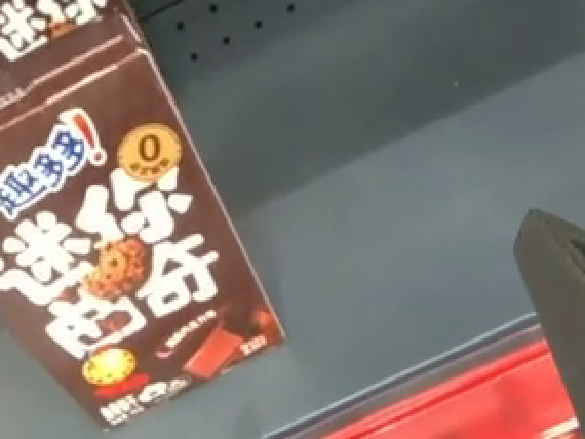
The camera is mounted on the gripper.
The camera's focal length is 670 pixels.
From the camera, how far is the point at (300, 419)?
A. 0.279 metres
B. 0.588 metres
A
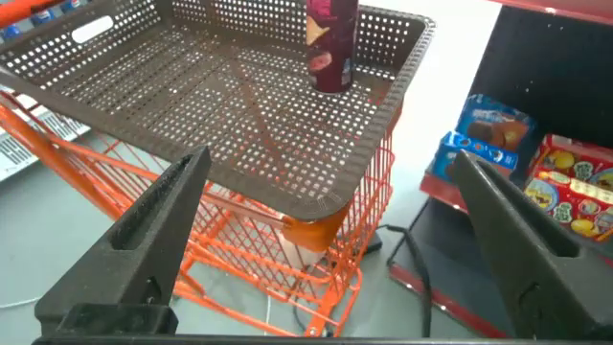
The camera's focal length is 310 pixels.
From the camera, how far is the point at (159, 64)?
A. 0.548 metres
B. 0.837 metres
A
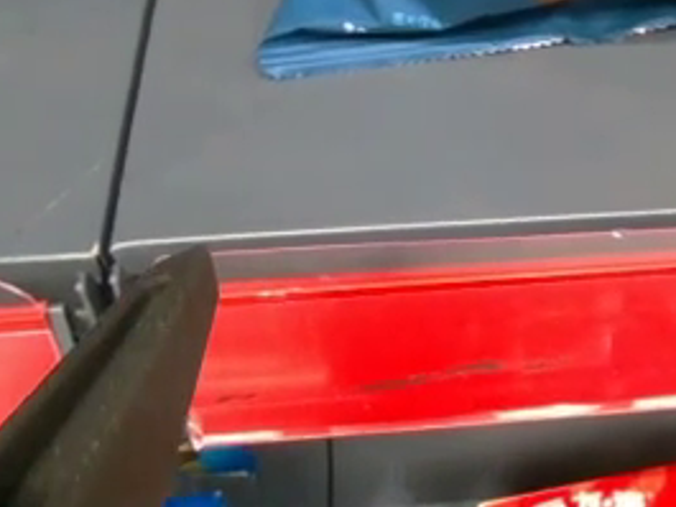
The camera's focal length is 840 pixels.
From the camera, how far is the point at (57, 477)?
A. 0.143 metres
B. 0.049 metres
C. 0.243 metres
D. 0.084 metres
D
